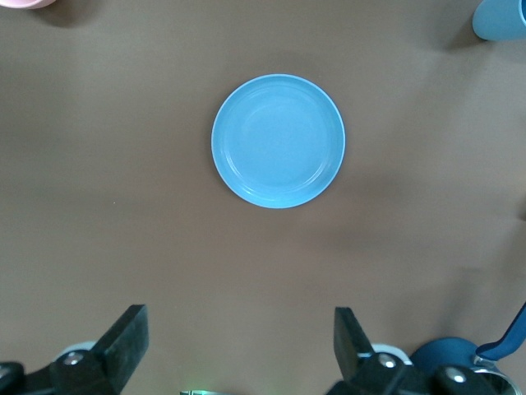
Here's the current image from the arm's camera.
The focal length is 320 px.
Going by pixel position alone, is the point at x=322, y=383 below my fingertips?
Yes.
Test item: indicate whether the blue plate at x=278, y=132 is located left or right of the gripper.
Right.
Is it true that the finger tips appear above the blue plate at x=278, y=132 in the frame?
No.
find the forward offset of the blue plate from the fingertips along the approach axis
0.336 meters.
